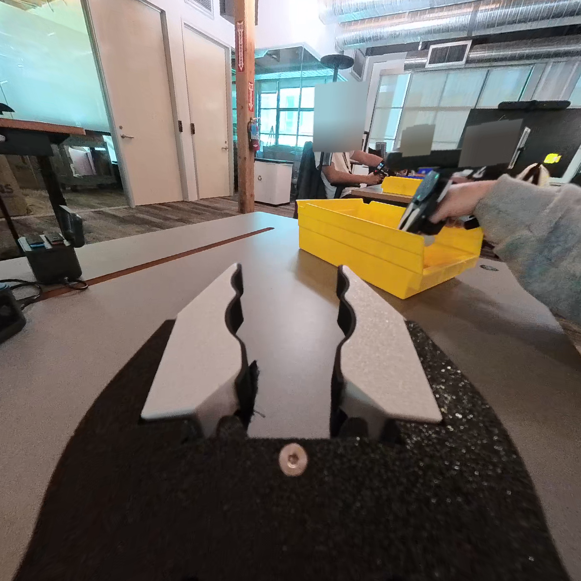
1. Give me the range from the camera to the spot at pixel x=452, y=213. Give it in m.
0.389 m.
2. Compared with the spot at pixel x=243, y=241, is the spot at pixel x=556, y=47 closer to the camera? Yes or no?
No.
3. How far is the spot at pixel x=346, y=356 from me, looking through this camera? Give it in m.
0.077 m.
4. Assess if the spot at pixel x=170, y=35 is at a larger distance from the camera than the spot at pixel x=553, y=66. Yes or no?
No.
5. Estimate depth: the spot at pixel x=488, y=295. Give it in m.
0.420 m.
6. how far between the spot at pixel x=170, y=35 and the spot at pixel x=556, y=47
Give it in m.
5.921 m.
